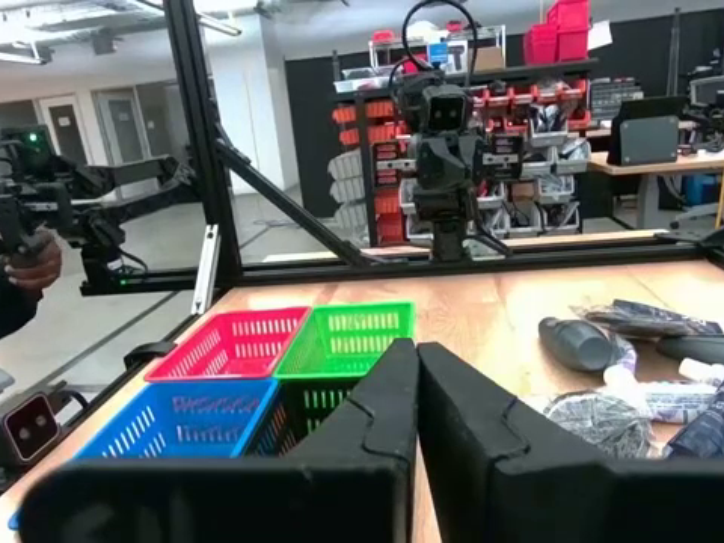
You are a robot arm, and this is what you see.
- camera-to-point at (x=6, y=44) distance: 13.5 feet.
- camera-to-point at (x=95, y=309) distance: 10.8 feet.
- camera depth of the point at (x=644, y=207): 7.8 feet.
- nearer to lens (the point at (x=429, y=216) / the point at (x=679, y=187)): The point at (x=429, y=216).
- the point at (x=15, y=42) z-depth: 13.5 feet.
- the point at (x=343, y=445) camera distance: 0.2 feet.
- distance from the point at (x=429, y=216) to the point at (x=6, y=44): 16.2 feet.
